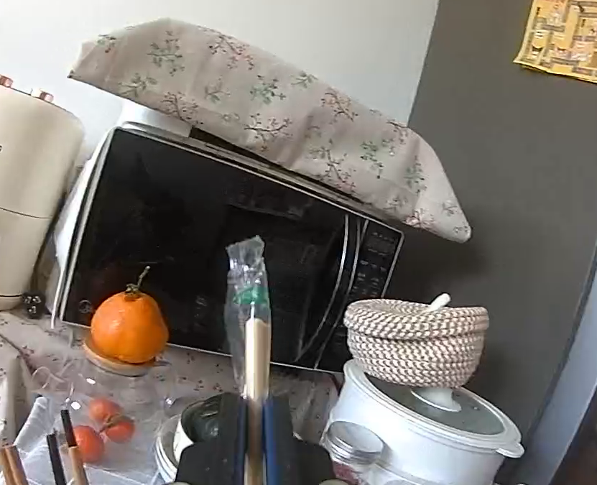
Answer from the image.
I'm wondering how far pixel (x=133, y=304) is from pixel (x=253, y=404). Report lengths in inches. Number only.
13.0

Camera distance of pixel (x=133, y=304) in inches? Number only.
16.1

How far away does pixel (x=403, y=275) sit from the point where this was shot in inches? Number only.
35.4

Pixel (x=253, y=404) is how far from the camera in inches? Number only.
4.6

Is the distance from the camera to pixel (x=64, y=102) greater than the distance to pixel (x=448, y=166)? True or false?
false

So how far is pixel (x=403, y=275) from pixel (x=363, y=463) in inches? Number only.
22.4

